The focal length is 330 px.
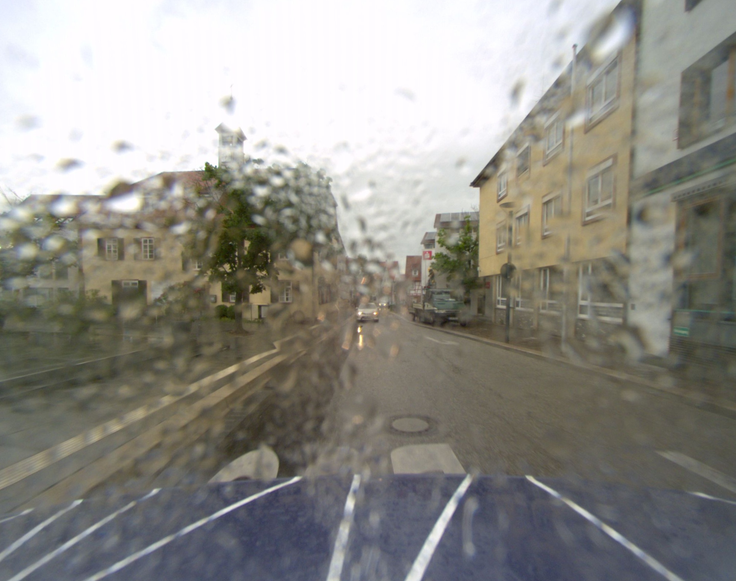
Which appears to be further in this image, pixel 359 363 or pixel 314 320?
pixel 314 320

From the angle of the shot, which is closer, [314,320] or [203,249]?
[203,249]

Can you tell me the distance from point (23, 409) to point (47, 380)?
93 centimetres

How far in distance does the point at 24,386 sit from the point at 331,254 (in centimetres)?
1156

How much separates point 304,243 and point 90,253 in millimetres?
19967

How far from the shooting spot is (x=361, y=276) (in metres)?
72.2

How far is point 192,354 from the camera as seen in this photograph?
9248 mm

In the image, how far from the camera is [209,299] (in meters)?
22.9

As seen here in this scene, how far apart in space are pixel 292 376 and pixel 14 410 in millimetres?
4556

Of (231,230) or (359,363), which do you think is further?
(231,230)

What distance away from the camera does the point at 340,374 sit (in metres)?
7.74

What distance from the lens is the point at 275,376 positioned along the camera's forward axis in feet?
24.7

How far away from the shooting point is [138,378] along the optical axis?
6.68 m

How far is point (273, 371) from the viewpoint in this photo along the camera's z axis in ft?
24.6

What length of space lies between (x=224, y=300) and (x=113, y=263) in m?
8.53

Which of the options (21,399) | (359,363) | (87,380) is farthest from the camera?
(359,363)

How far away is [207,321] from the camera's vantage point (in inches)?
831

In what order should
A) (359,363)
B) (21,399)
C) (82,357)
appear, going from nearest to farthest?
1. (21,399)
2. (359,363)
3. (82,357)

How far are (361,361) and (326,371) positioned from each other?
1.47m

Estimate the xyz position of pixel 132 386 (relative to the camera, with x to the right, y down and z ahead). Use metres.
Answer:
(-4.61, 1.85, 6.18)

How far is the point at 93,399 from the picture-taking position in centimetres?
521

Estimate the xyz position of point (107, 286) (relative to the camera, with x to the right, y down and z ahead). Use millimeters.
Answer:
(-18857, -260, 23166)

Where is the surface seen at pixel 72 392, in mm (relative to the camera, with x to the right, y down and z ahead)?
(-5163, 1756, 5489)
